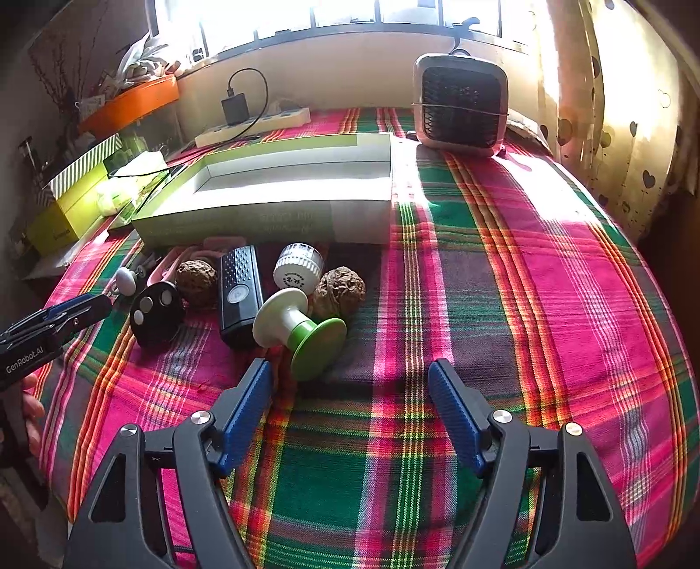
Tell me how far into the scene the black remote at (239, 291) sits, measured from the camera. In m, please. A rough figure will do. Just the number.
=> 0.14
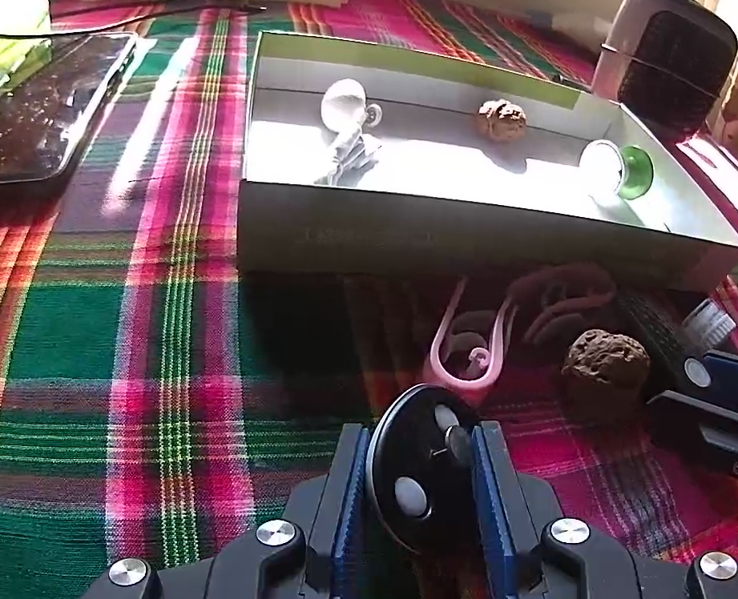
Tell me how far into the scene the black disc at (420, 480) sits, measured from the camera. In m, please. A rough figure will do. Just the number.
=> 0.11
